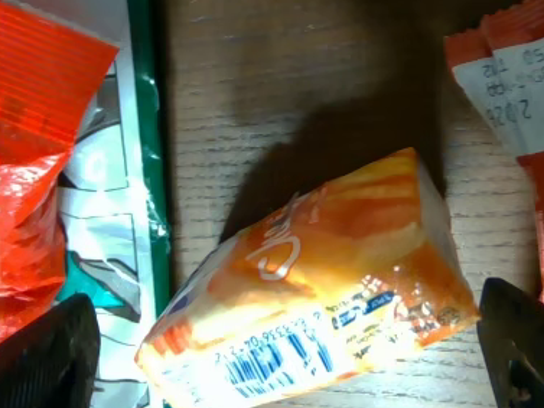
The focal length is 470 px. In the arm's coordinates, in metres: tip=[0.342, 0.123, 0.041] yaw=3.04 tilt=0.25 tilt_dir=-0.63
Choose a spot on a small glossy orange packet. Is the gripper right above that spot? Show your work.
Small glossy orange packet: at (328, 293)
Spot straight below the gripper: (277, 323)
Offset right in the image ≈ 0.010 m
Offset up in the image ≈ 0.008 m
Image right, in the arm's axes = (cos(yaw), sin(yaw)) = (cos(3.04), sin(3.04)) = (-0.995, 0.101)
Image up, in the arm's axes = (-sin(yaw), cos(yaw)) = (-0.101, -0.995)
Move = offset right * image right + offset up * image up = 0.010 * (-0.995, 0.101) + 0.008 * (-0.101, -0.995) = (-0.011, -0.007) m
Target = tip + move = (0.342, 0.123) + (-0.011, -0.007) = (0.331, 0.116) m
Length of the move = sqrt((-0.011)^2 + (-0.007)^2) = 0.013 m
Lined up (within 0.02 m)? 0.013 < 0.02, so yes
